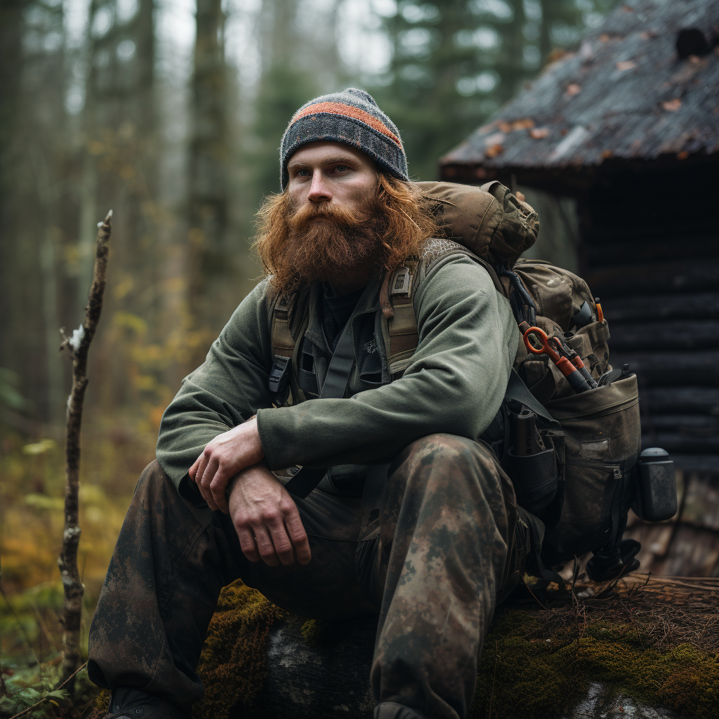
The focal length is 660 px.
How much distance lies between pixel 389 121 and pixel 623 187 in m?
3.59

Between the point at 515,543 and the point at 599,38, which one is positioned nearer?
the point at 515,543

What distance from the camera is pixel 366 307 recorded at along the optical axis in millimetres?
2553

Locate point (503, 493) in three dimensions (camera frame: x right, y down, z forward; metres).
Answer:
(0.46, 0.43, 2.11)

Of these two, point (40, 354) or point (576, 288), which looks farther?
point (40, 354)

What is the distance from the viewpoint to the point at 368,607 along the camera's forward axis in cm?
252

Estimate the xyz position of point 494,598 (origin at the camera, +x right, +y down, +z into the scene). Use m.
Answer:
(0.39, 0.69, 1.91)

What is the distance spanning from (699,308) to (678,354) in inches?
16.5

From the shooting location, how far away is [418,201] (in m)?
2.80

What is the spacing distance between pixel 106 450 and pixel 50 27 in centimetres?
802

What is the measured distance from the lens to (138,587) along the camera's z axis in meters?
2.19

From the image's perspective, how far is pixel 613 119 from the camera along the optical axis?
5184 millimetres

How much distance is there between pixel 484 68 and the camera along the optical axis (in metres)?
10.8

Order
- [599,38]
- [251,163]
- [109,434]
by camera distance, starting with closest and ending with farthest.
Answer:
[599,38]
[109,434]
[251,163]

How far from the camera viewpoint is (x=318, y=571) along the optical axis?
2338 millimetres

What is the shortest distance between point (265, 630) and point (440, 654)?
131 cm

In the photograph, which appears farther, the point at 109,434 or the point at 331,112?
the point at 109,434

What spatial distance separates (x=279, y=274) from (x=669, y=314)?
4.03m

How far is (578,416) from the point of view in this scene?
2531 mm

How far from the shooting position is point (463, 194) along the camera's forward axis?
2729 millimetres

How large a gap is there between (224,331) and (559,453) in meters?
1.44

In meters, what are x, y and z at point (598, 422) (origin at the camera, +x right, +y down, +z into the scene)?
(0.91, 0.24, 2.52)

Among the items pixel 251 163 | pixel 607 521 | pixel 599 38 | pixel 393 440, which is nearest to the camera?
pixel 393 440
